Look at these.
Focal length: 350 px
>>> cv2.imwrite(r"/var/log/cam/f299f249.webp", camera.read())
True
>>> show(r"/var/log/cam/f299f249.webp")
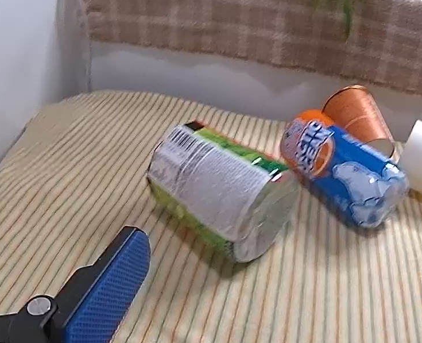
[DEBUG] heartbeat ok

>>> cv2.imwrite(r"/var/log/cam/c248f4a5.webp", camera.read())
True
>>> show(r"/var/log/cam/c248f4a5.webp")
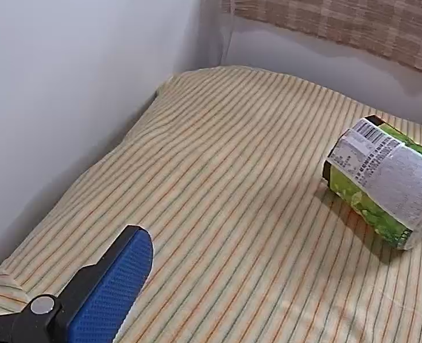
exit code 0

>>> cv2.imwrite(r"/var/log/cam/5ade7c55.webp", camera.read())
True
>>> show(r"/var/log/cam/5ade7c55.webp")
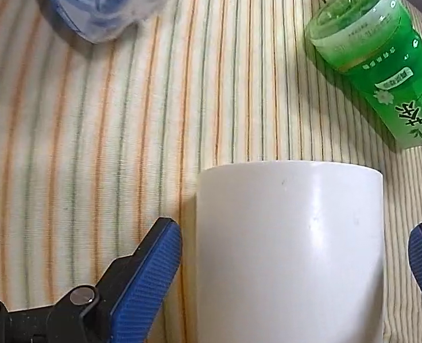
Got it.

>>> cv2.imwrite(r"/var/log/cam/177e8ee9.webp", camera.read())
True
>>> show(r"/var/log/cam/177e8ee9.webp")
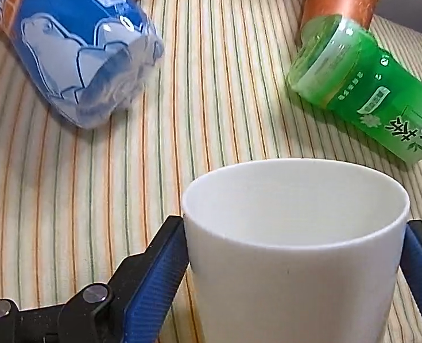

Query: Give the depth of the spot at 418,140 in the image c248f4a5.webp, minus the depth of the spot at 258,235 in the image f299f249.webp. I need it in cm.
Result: 13.4 cm
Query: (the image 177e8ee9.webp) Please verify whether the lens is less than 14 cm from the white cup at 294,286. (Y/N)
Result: Y
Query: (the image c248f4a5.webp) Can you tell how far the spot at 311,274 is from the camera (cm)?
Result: 25.1 cm
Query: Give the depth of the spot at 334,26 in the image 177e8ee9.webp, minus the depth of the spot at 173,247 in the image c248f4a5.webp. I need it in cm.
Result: -6.6 cm
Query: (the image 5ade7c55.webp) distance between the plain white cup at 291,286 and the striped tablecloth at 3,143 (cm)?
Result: 11.0 cm
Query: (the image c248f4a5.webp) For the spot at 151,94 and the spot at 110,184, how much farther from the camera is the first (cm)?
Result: 16.7 cm
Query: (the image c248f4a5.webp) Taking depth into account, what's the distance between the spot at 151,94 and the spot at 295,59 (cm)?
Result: 22.0 cm
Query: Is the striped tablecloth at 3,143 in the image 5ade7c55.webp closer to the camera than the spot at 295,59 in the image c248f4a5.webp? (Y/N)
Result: Y
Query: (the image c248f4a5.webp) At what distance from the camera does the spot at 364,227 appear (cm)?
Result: 28.8 cm
